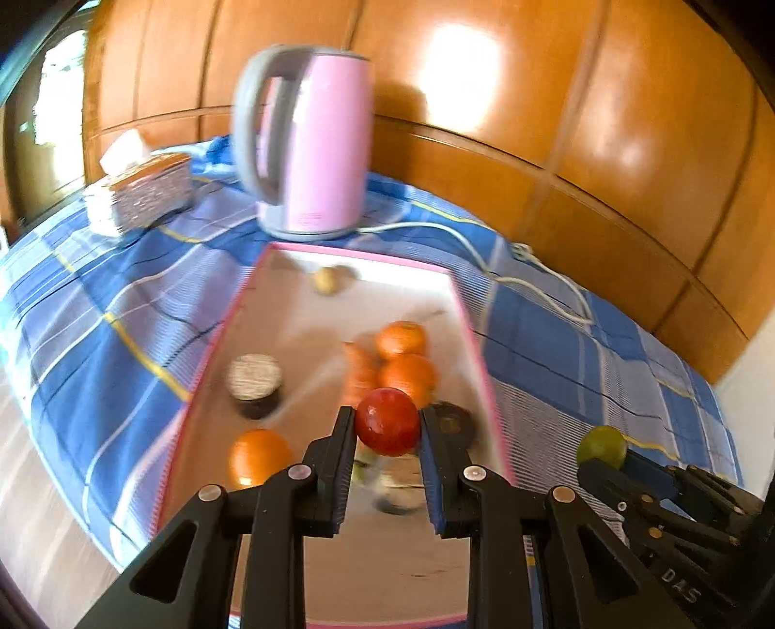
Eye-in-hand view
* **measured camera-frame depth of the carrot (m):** 0.192
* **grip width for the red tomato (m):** 0.024
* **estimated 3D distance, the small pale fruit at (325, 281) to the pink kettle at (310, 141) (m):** 0.156
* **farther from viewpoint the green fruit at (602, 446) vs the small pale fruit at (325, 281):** small pale fruit
